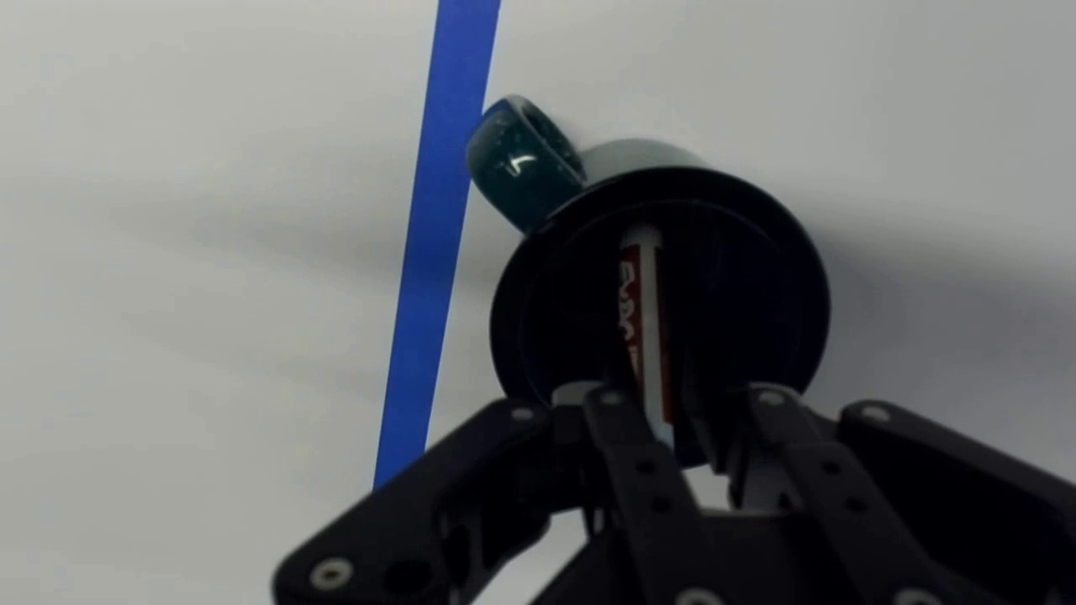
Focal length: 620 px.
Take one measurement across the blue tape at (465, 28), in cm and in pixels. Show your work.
Real span ≈ 2.3 cm
Opposite edges: (406, 238), (458, 247)
Apparent span = √((458 − 406)² + (247 − 238)²) = 53 px
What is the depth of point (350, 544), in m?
0.087
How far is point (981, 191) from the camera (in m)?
0.257
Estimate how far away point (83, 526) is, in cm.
34.2
